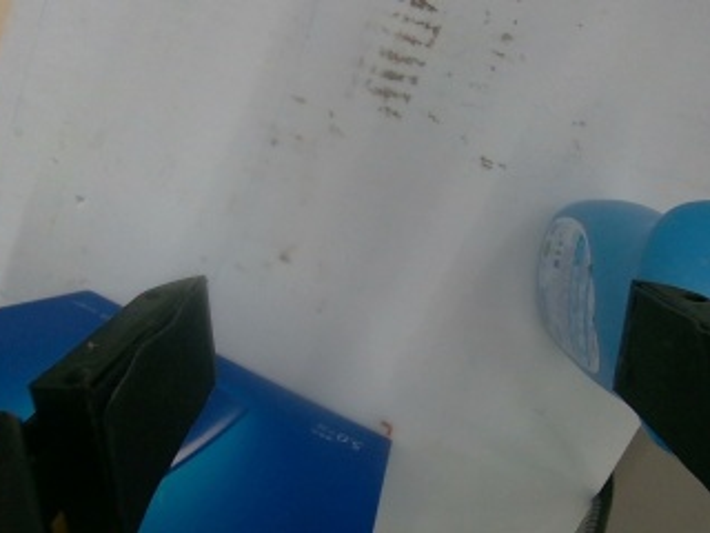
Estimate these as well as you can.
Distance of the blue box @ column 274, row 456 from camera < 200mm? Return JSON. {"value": false}
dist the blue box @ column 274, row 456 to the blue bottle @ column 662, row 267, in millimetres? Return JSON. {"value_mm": 212}
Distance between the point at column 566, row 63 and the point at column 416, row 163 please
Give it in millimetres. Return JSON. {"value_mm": 106}
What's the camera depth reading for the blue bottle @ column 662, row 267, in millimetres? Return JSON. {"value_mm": 150}
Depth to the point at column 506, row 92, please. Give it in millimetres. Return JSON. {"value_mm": 291}
